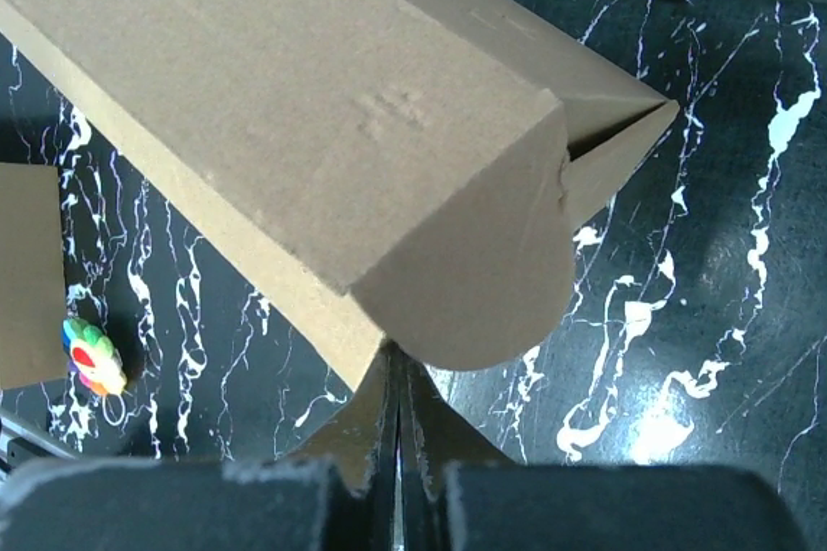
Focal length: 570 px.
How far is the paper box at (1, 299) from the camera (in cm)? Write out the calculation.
Actual size ≈ 17.7 cm
Endpoints: (1, 165), (1, 388)
Apparent size = 388 − 165 = 223 px
Distance = focal length × actual size / apparent size = 570 × 17.7 / 223 = 45.2 cm
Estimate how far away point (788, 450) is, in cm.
26.5
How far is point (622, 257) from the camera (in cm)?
28.6
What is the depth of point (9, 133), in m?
0.496
